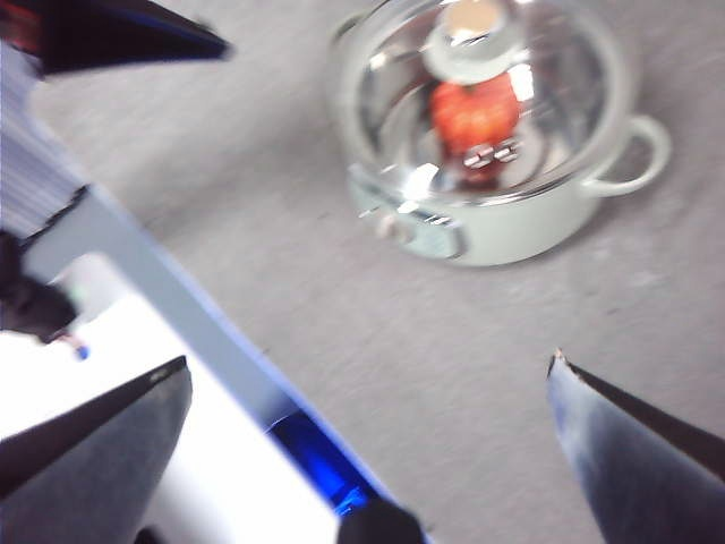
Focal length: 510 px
1. Which is nearer to the camera, would you say: the spot at pixel <670, 40> or the pumpkin at <474, 118>? Use a full sentence.
Of the spot at pixel <670, 40> and the pumpkin at <474, 118>, the camera is closer to the pumpkin at <474, 118>.
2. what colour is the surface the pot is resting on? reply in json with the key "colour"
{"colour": "grey"}
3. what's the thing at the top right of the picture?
it's a pot with a see-through lid.
4. Give the 3D distance separating the pumpkin at <474, 118> and the spot at pixel <499, 443>. Use a full sentence.
The direct distance between the pumpkin at <474, 118> and the spot at pixel <499, 443> works out to 27.9 centimetres.
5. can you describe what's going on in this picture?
a pale pot with a clear lid sits on a grey surface, and there's something red-orange inside it. dark gripper jaws poke in from the bottom corners. on the left there's a bright white area with a bluish edge and some blurry dark parts.
